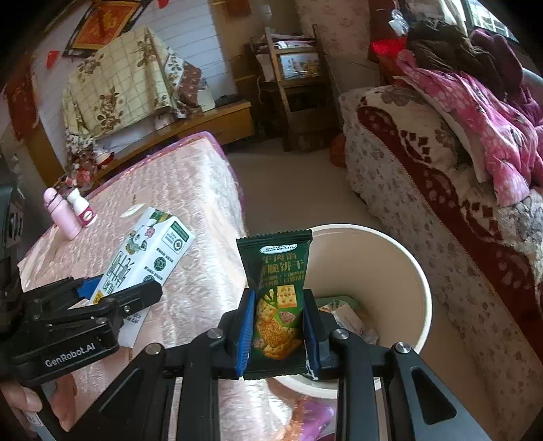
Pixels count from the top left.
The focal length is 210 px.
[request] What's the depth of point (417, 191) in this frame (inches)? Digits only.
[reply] 17.4
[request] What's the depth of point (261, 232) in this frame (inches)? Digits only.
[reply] 35.9
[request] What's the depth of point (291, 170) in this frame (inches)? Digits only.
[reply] 47.4
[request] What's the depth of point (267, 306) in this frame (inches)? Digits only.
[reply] 4.1
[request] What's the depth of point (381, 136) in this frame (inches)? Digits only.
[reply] 19.1
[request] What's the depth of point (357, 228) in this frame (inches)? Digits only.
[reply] 12.6
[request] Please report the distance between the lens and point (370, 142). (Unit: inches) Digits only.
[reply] 23.3
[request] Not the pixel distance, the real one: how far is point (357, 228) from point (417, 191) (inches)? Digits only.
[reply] 11.3
